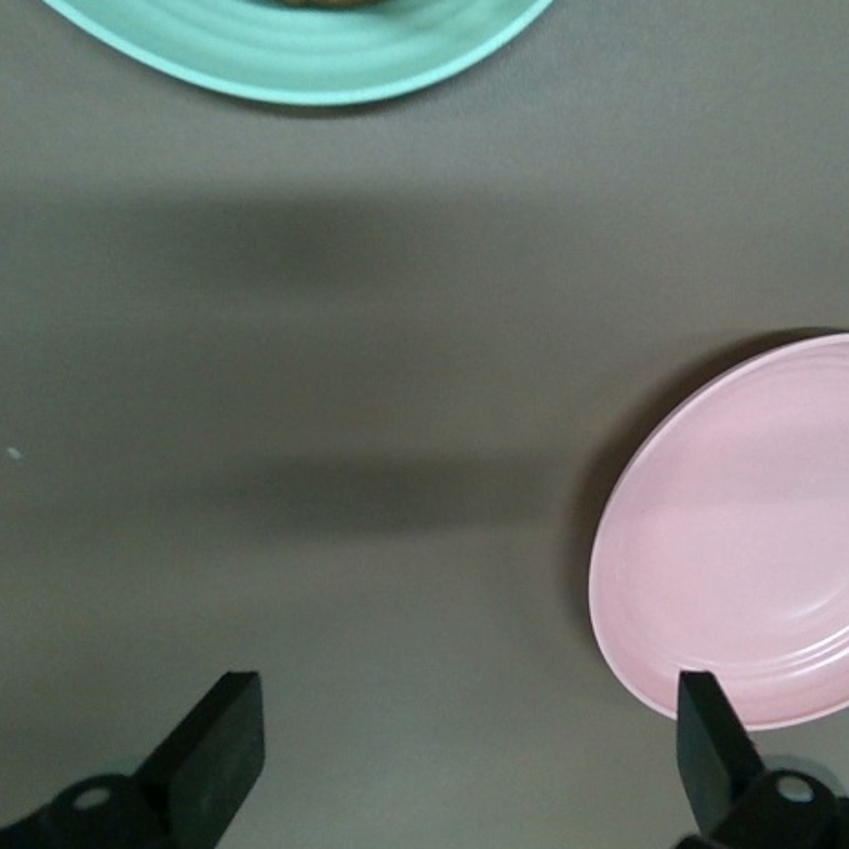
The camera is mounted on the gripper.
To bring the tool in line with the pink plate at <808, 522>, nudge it right.
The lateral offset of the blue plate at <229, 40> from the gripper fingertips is 73 mm to the left.
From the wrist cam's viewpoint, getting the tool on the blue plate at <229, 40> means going up.
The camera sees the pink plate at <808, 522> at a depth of 323 mm.
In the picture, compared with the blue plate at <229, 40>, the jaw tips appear lower.
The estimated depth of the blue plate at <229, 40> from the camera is 203 mm.
